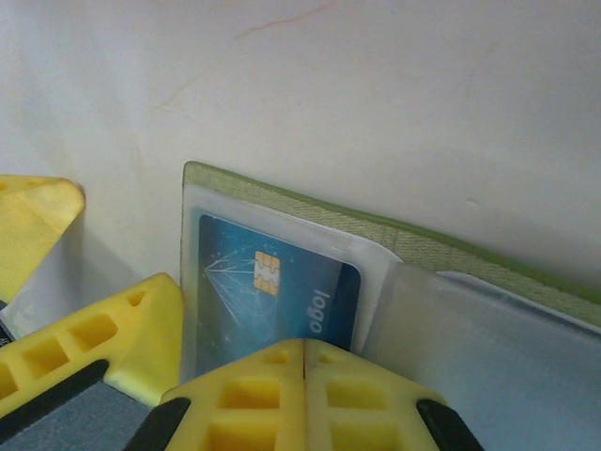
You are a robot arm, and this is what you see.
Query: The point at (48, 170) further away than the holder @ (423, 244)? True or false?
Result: true
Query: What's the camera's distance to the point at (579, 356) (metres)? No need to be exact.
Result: 0.07 meters
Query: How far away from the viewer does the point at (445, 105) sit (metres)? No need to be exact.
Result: 0.07 meters
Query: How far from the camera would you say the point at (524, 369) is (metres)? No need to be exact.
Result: 0.07 meters
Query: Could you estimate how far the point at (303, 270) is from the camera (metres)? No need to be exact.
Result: 0.10 meters
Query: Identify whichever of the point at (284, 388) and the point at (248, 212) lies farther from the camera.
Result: the point at (248, 212)
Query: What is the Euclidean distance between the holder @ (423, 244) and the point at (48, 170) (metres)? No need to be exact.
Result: 0.19 meters
